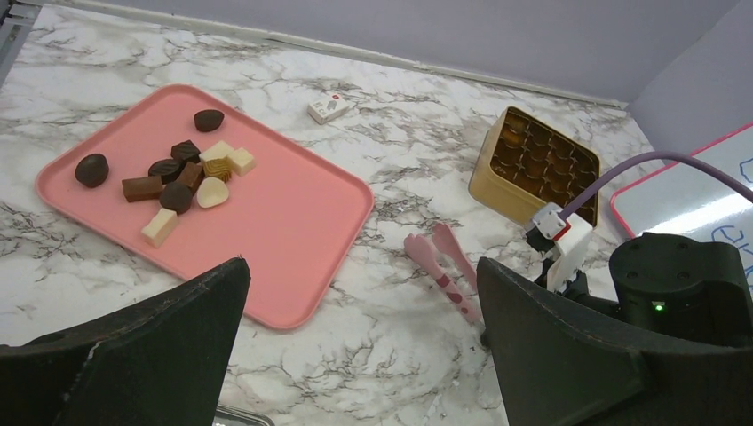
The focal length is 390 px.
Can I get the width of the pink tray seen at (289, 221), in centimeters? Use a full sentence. The pink tray seen at (289, 221) measures 30.7 centimeters across.
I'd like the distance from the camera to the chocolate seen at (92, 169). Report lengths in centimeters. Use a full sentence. From where the picture was taken, the chocolate seen at (92, 169) is about 38.7 centimeters away.
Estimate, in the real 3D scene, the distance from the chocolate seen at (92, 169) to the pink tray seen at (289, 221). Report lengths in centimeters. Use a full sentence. The vector from the chocolate seen at (92, 169) to the pink tray seen at (289, 221) has a length of 20.3 centimeters.
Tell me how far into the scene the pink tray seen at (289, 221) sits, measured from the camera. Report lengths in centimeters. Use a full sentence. From where the picture was taken, the pink tray seen at (289, 221) is about 44.9 centimeters away.
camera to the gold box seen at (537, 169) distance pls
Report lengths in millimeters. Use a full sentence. From the viewpoint of this photo, the gold box seen at (537, 169) is 579 millimeters away.
